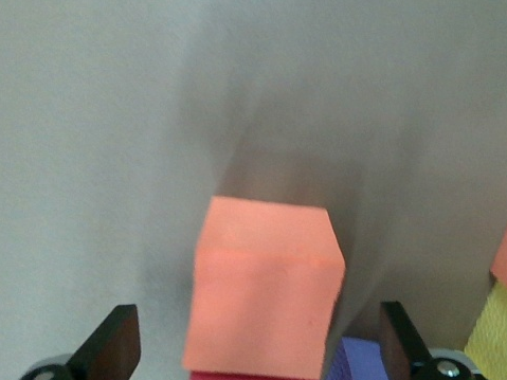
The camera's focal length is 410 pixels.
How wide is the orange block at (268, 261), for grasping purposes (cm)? 5.7 centimeters
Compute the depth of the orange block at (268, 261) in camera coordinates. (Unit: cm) 15.9 centimeters
